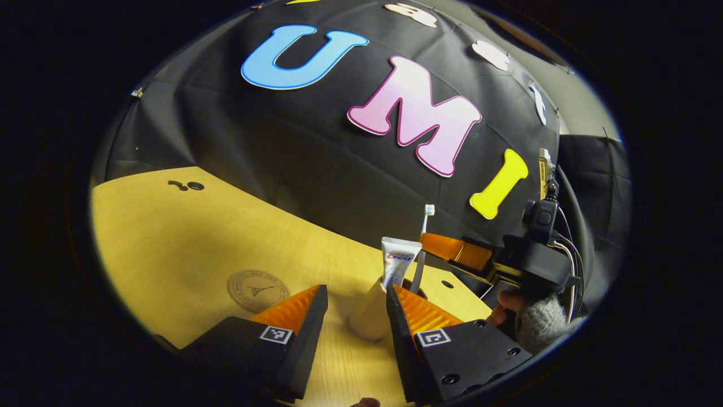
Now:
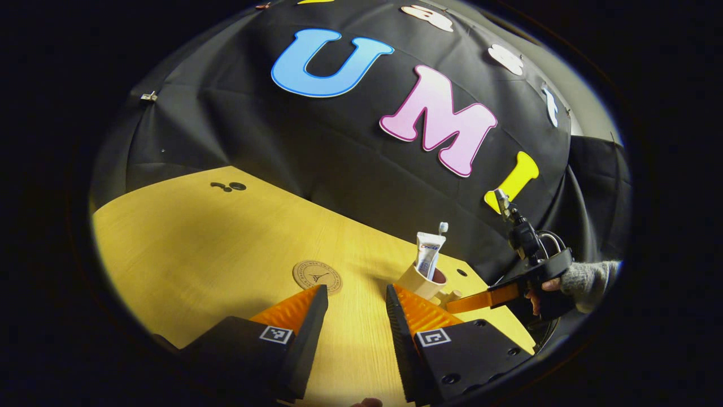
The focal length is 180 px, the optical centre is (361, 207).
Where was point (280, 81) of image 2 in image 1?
[248, 75]
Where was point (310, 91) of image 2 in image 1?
[275, 83]
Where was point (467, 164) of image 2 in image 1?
[450, 162]
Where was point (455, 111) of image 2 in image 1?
[434, 103]
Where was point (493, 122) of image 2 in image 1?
[477, 117]
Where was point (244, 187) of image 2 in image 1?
[202, 187]
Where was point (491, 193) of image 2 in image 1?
[478, 196]
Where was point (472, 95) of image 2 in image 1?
[453, 88]
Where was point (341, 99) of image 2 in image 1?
[308, 91]
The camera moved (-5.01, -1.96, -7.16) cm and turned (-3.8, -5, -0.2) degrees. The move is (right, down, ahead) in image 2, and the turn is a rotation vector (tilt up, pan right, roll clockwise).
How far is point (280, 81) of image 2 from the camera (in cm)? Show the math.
In image 1: (248, 75)
Lens distortion: too large to triangulate
Depth ≈ 36.2 cm
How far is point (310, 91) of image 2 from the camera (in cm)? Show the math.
In image 1: (275, 83)
Lens distortion: too large to triangulate
Depth ≈ 39.3 cm
